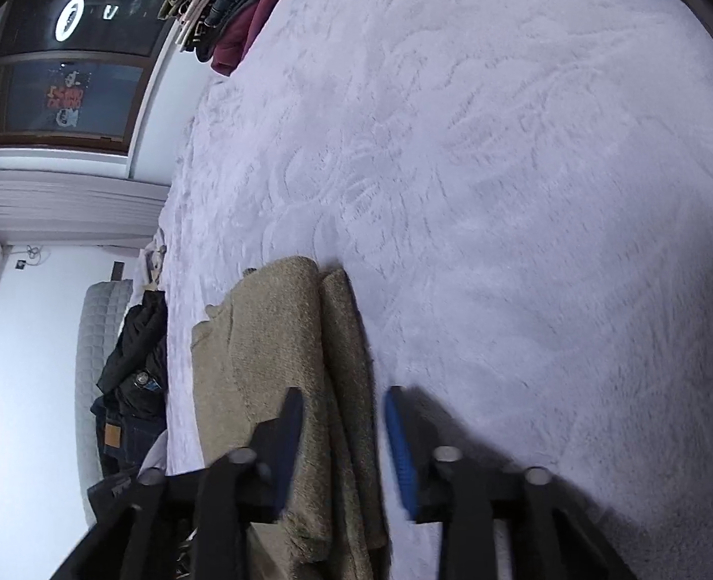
From the lens, the point at (461, 419) is about 0.089 m away.
From the viewpoint, the point at (305, 93) is farther than the point at (379, 363) by approximately 0.073 m.
The range from the camera to the point at (296, 130) is 0.202 m.
The photo places the point at (357, 75) at a depth of 0.147 m.
